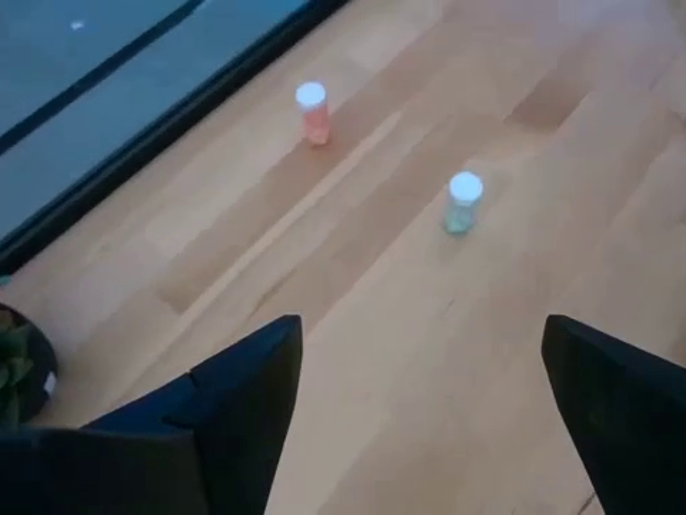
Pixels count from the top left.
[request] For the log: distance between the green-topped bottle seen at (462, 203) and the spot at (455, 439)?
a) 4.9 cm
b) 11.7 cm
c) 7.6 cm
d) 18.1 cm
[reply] d) 18.1 cm
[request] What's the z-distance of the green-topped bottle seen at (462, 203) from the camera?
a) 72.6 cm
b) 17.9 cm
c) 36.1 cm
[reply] c) 36.1 cm
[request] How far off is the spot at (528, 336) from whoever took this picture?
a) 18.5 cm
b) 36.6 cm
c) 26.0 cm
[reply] b) 36.6 cm
